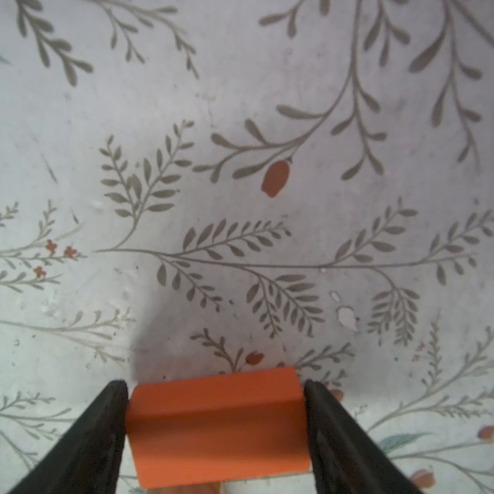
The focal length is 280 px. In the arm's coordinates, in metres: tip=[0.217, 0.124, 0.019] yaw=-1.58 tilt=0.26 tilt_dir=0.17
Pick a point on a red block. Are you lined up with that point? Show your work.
Red block: at (215, 427)
Where the gripper would land: (213, 397)
Offset right in the image ≈ 0.001 m
Offset up in the image ≈ -0.004 m
Image right, in the arm's axes = (cos(yaw), sin(yaw)) = (cos(-1.58), sin(-1.58)) = (-0.009, -1.000)
Image up, in the arm's axes = (-sin(yaw), cos(yaw)) = (1.000, -0.009)
Move = offset right · image right + offset up · image up = 0.001 · (-0.009, -1.000) + (-0.004) · (1.000, -0.009) = (-0.004, -0.001) m
Target = tip + move = (0.217, 0.124) + (-0.004, -0.001) = (0.213, 0.123) m
Length of the move = √((-0.004)² + (-0.001)²) = 0.004 m
Lined up (within 0.02 m)? 0.004 < 0.02, so yes
